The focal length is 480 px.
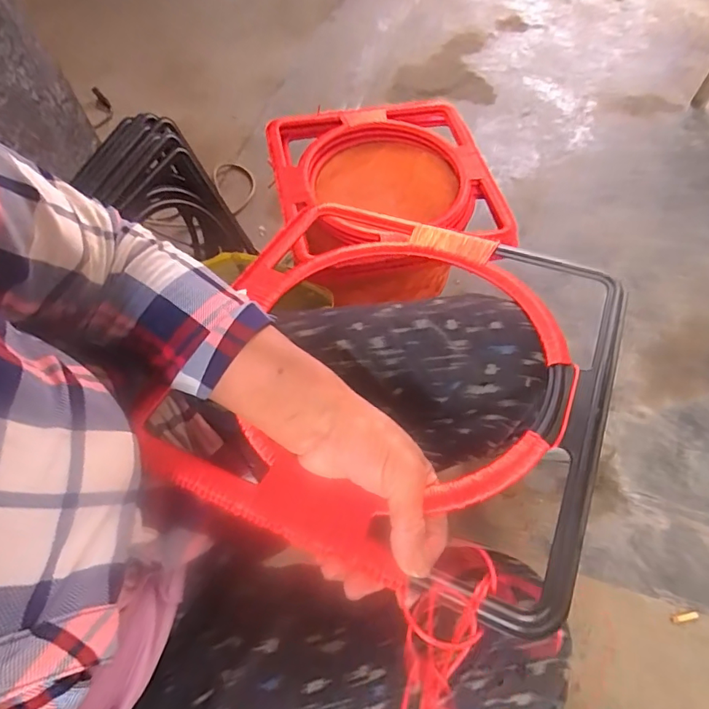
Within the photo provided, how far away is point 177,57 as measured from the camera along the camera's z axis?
5.022 ft

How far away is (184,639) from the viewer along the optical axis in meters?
0.317

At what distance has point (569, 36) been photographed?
149.0 centimetres

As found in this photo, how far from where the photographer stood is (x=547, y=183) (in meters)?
1.168

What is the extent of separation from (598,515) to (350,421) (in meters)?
0.634

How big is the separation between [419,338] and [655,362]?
0.736 meters

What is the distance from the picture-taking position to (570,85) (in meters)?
1.357

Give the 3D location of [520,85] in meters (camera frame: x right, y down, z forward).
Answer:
(0.473, -0.768, 1.374)

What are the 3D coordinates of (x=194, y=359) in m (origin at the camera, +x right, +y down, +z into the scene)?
(-0.112, 0.004, 0.336)

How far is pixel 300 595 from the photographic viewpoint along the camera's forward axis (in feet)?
1.122

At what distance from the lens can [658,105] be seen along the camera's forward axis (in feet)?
4.318

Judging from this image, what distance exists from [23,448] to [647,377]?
3.211 ft

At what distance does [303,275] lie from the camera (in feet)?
1.485

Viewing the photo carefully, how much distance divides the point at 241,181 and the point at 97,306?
85.3 centimetres

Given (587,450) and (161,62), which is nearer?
(587,450)

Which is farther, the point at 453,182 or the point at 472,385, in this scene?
the point at 453,182

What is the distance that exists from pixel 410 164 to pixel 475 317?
48.3 centimetres

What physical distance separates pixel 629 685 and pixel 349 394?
0.615 m

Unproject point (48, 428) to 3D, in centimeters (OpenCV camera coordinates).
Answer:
(-15.6, 3.8, 24.5)

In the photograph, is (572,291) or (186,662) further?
(572,291)

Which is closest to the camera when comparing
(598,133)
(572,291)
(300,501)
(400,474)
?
(400,474)

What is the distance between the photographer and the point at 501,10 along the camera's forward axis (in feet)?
5.261

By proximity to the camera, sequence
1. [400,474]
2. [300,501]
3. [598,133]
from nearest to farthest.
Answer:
[400,474], [300,501], [598,133]
